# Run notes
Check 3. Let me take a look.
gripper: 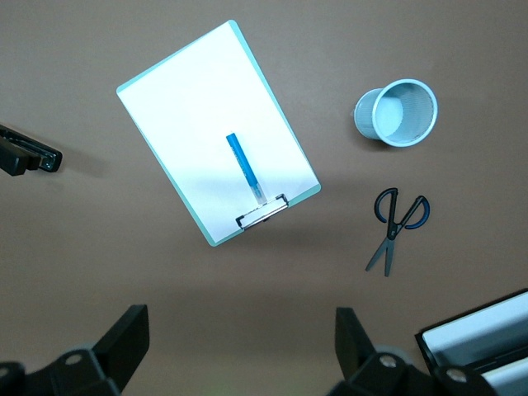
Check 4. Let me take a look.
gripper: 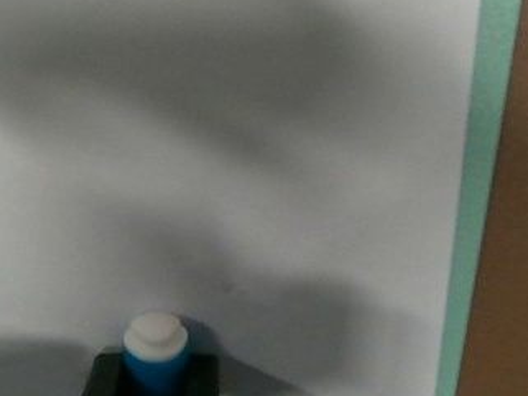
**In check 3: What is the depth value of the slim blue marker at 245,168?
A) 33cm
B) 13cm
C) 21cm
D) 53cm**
D) 53cm

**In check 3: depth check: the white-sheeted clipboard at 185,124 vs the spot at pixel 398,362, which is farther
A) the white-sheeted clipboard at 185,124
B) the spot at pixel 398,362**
A) the white-sheeted clipboard at 185,124

